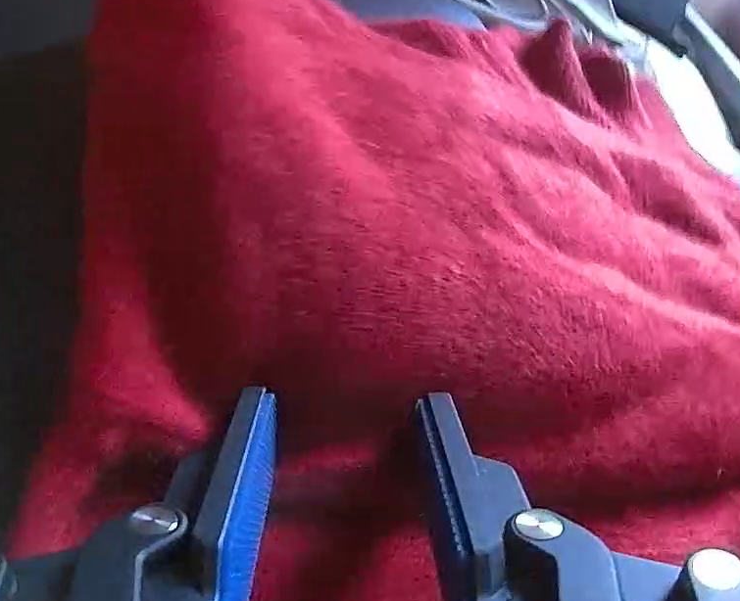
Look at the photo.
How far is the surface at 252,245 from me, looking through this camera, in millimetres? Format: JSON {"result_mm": 121}
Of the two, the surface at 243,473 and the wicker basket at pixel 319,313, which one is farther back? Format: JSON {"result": null}
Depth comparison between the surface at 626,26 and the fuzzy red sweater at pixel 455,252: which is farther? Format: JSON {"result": "surface at 626,26"}
